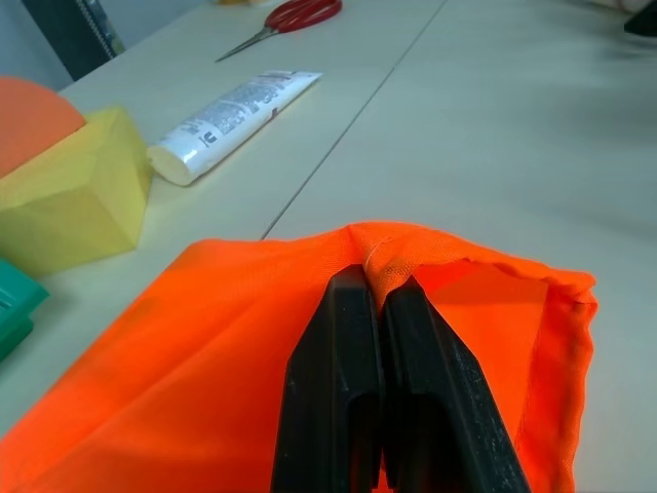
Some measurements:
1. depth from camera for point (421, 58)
Point (421, 58) sits about 35.3 centimeters away.
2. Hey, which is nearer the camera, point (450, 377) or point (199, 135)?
Point (450, 377) is nearer the lens.
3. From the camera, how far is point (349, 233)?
Close to 12.8 centimeters.
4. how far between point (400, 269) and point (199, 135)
I get 24.6 centimeters.
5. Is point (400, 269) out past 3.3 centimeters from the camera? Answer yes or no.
Yes.
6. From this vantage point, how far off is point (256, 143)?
I'd say 31.0 centimeters.
